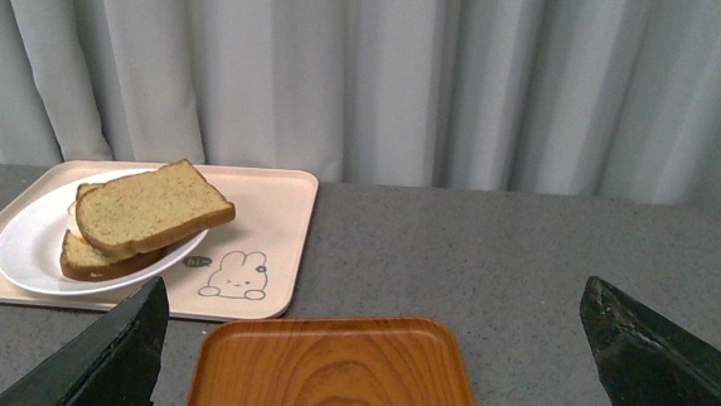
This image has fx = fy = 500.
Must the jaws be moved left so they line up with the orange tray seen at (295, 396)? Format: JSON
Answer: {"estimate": true}
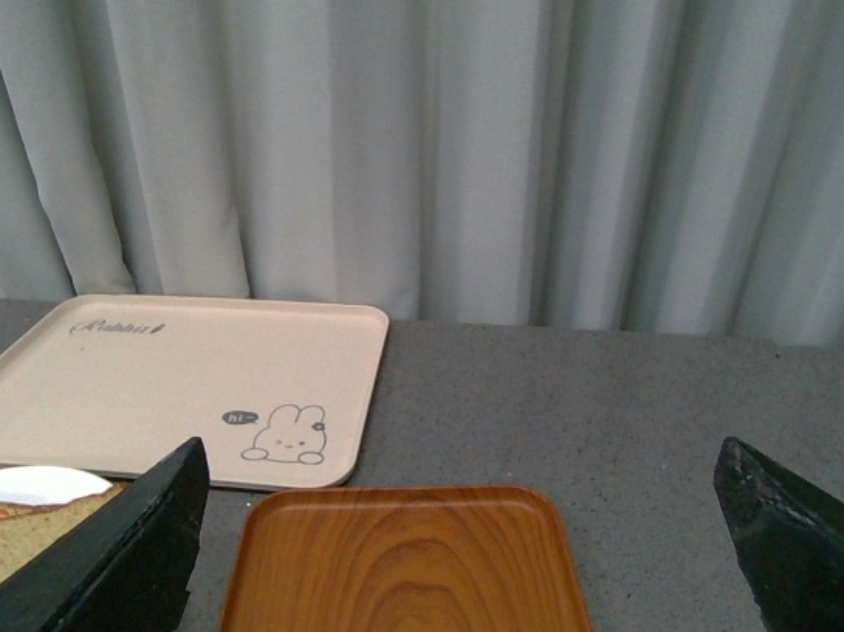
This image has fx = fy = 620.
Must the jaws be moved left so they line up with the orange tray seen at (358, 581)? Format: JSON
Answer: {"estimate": true}
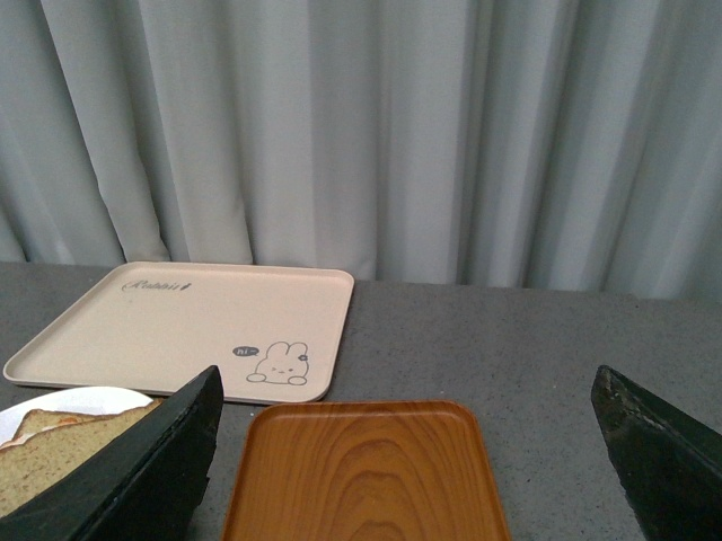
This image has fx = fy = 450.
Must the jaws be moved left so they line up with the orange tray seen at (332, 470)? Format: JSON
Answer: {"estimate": true}
